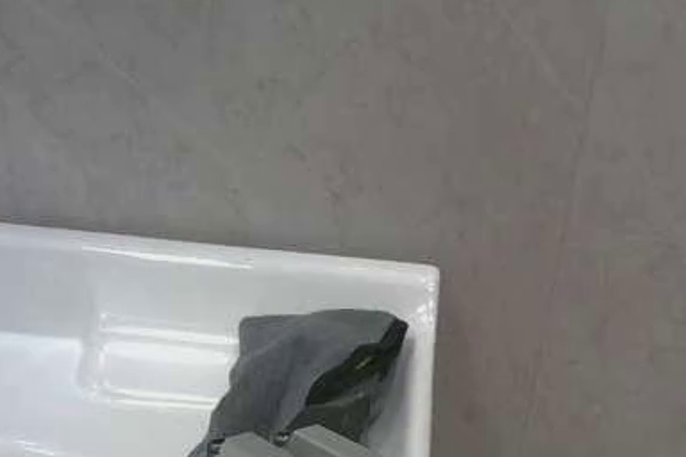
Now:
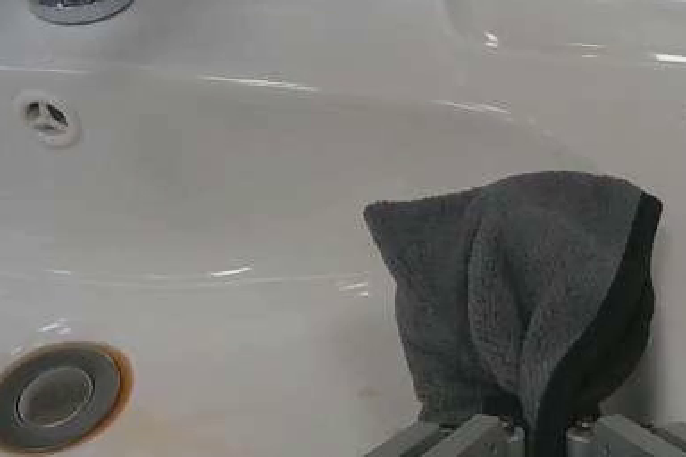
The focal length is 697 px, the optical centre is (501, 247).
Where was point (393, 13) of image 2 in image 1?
[29, 367]
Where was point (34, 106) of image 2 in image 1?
out of view
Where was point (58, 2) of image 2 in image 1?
out of view
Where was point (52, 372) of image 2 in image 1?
out of view
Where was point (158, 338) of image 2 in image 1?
out of view
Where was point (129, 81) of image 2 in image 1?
out of view
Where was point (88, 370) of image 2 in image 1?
out of view
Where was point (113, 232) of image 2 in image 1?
out of view
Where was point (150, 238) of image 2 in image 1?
out of view
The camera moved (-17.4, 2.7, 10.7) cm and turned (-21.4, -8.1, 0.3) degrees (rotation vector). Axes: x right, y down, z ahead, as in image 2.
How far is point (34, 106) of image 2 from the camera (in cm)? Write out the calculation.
Match in image 1: out of view, so can't triangulate
Estimated depth ~ 31.5 cm
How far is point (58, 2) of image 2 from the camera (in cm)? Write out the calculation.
Match in image 1: out of view, so can't triangulate
Estimated depth ~ 32.2 cm
